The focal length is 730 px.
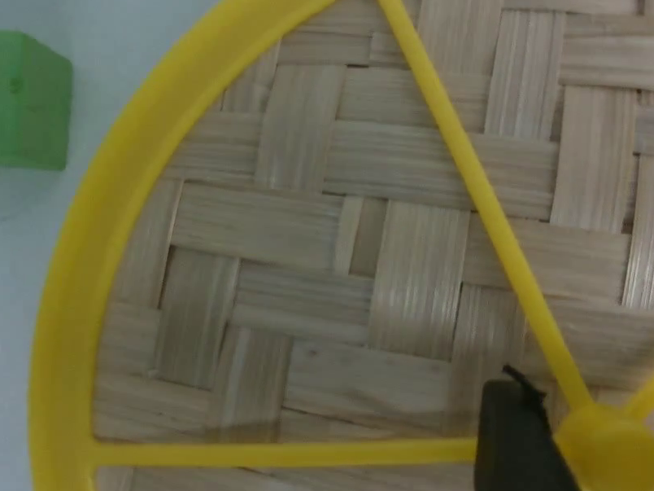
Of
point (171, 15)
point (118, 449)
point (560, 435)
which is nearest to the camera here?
point (560, 435)

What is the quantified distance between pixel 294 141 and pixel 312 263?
0.084 ft

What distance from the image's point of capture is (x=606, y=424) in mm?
116

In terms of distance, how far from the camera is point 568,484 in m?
0.087

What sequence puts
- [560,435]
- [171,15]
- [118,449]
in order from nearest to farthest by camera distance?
[560,435] → [118,449] → [171,15]

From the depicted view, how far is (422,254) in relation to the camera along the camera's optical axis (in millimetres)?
137

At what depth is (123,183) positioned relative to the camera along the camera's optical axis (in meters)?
0.154

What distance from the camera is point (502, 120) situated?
0.140 m

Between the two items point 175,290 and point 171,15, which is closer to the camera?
point 175,290

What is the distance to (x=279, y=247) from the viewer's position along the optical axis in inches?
5.71

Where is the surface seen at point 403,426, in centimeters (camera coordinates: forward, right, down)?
(13.3, 1.4, 3.3)

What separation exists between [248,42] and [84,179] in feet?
0.147

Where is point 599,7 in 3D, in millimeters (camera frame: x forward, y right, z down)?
(144, 53, -47)

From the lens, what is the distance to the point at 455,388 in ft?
0.433

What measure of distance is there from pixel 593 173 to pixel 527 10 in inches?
1.43

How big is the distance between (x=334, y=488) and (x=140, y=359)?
0.047m

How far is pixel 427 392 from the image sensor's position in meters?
0.133

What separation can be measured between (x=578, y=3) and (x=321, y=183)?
62 millimetres

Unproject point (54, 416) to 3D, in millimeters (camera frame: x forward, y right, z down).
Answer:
(151, -56, 35)

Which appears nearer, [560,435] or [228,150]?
[560,435]

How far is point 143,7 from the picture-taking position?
0.771ft

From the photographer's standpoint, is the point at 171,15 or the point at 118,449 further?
the point at 171,15

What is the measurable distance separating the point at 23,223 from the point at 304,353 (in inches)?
5.29
